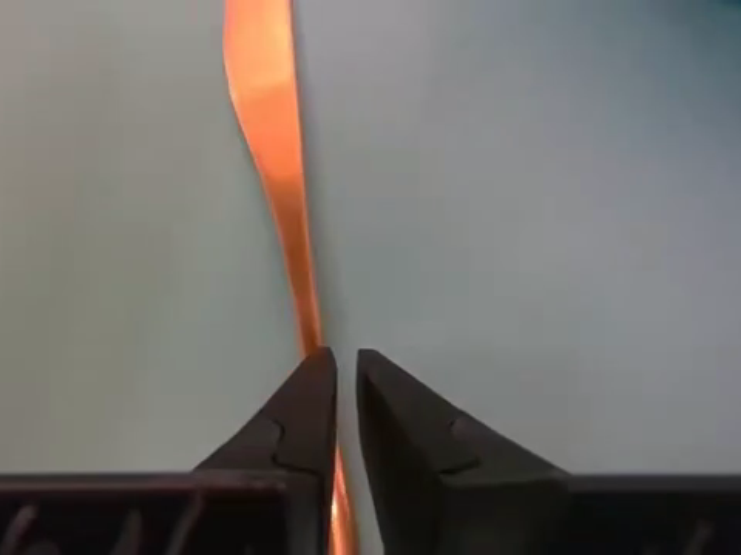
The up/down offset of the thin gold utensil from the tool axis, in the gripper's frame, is 62 mm up.
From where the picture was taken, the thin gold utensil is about 110 mm away.
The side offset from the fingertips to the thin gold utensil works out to 19 mm left.
